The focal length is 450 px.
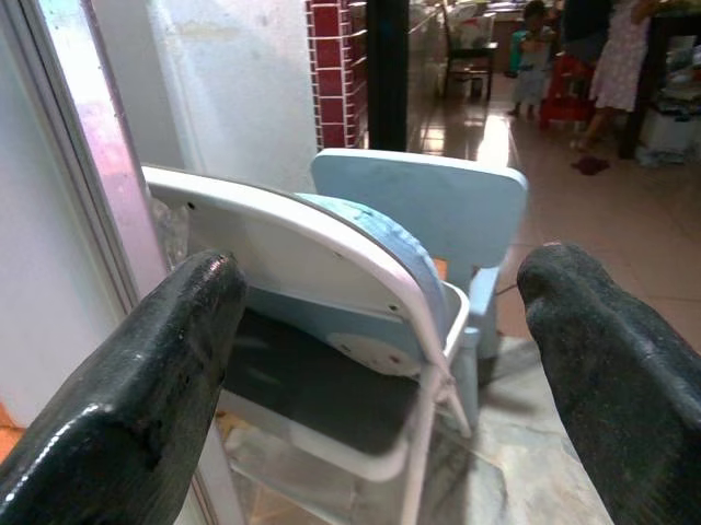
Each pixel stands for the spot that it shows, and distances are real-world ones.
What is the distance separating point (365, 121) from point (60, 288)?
0.782 meters

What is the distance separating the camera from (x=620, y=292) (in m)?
0.077

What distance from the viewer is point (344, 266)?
383 mm

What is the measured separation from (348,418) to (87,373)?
0.532 m

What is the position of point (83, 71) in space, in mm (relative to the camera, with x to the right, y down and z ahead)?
(-136, -95, 226)

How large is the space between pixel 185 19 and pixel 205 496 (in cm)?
82.9

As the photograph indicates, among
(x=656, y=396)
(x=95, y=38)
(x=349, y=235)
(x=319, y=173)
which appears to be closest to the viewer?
(x=656, y=396)

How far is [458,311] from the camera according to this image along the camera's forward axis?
74.4cm

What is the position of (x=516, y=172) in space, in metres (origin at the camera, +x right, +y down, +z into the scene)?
(0.261, -0.133, 0.690)

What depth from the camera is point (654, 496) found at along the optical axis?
0.201 feet

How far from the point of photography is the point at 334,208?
14.69 inches

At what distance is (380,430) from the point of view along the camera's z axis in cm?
54.2

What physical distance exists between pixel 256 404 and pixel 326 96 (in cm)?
56.7

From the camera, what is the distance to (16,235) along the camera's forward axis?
26.0 centimetres

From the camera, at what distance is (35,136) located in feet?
0.754

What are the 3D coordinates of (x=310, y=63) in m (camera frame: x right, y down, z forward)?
(-0.072, -0.362, 0.827)

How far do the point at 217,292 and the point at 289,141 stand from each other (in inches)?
34.06

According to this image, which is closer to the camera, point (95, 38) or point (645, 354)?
point (645, 354)

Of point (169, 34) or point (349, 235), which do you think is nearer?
point (349, 235)

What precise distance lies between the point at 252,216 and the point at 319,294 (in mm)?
132

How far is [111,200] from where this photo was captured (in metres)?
0.257

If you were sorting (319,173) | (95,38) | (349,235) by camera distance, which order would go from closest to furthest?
(95,38), (349,235), (319,173)

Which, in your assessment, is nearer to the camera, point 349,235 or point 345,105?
point 349,235
